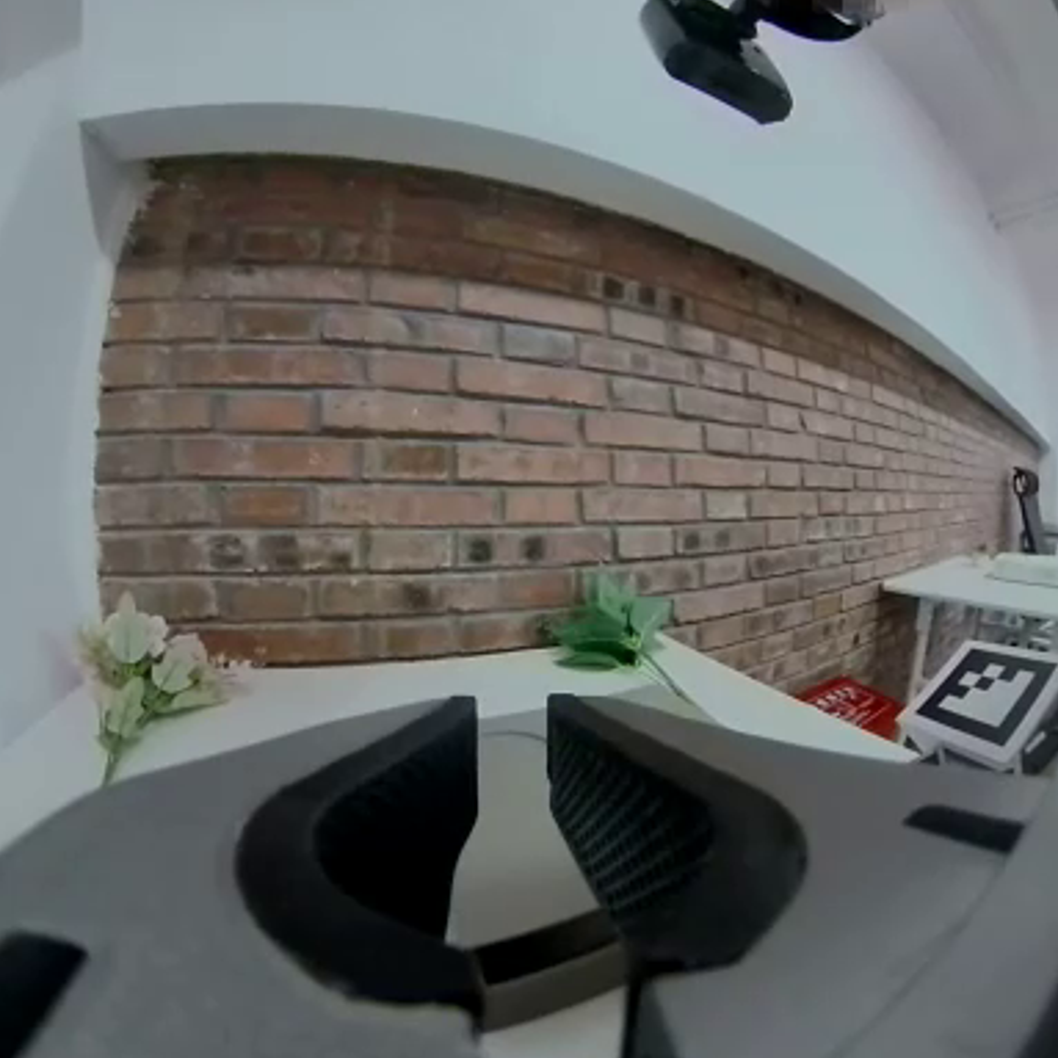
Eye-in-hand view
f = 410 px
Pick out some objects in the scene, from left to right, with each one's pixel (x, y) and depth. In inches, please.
white flower: [180, 661], 13.3 in
green leafy plant: [614, 628], 19.9 in
red sign: [843, 697], 29.3 in

